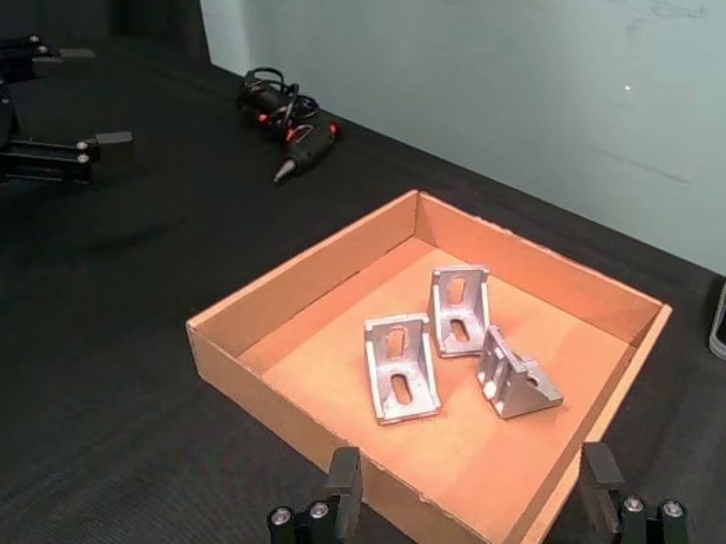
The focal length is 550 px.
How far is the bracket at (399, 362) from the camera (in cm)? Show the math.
True size ≈ 5.5 cm
Edge pixels: (393, 318), (408, 419)
Size in the image = √((408 - 393)² + (419 - 318)²) = 102 px
Distance = focal length × true size / size in the image = 550 × 5.5 / 102 = 29.7 cm
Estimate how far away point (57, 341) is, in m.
0.31
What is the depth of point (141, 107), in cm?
57.0
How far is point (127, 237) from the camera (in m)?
0.40
